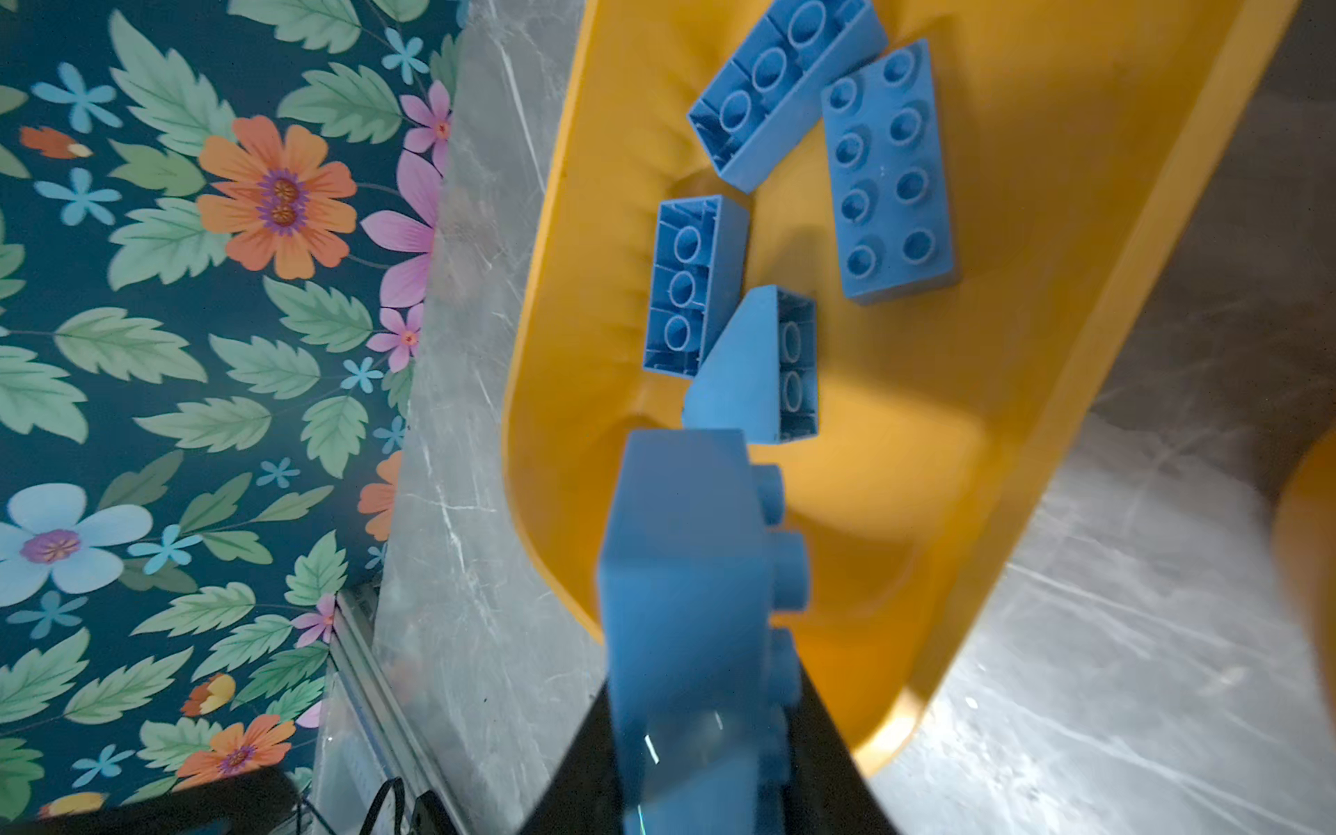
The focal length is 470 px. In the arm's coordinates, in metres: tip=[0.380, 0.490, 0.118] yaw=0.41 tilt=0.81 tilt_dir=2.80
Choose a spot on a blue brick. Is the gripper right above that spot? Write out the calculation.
Blue brick: pixel (702, 224)
Where the gripper would land: (843, 563)
Gap right in the image: about -0.044 m
Gap up in the image: about 0.119 m
Image right, in the arm's axes = (cos(yaw), sin(yaw)) = (cos(0.41), sin(0.41)) = (0.917, 0.399)
Image up, in the arm's axes = (-sin(yaw), cos(yaw)) = (-0.399, 0.917)
Move = gap right * image right + gap up * image up = -0.044 * (0.917, 0.399) + 0.119 * (-0.399, 0.917) = (-0.088, 0.092) m
New position = tip + move = (0.380, 0.490) + (-0.088, 0.092) = (0.292, 0.582) m
Distance to move = sqrt((-0.088)^2 + 0.092^2) = 0.127 m
Lined up (within 0.02 m)? 0.127 >= 0.02, so no
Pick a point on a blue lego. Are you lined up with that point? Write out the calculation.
Blue lego: pixel (884, 140)
Where the gripper would land: (843, 563)
Gap right in the image: about 0.023 m
Gap up in the image: about 0.125 m
Image right, in the arm's axes = (cos(yaw), sin(yaw)) = (cos(0.41), sin(0.41)) = (0.917, 0.399)
Image up, in the arm's axes = (-sin(yaw), cos(yaw)) = (-0.399, 0.917)
Move = gap right * image right + gap up * image up = 0.023 * (0.917, 0.399) + 0.125 * (-0.399, 0.917) = (-0.029, 0.124) m
New position = tip + move = (0.380, 0.490) + (-0.029, 0.124) = (0.351, 0.614) m
Distance to move = sqrt((-0.029)^2 + 0.124^2) = 0.127 m
Lined up (within 0.02 m)? 0.127 >= 0.02, so no
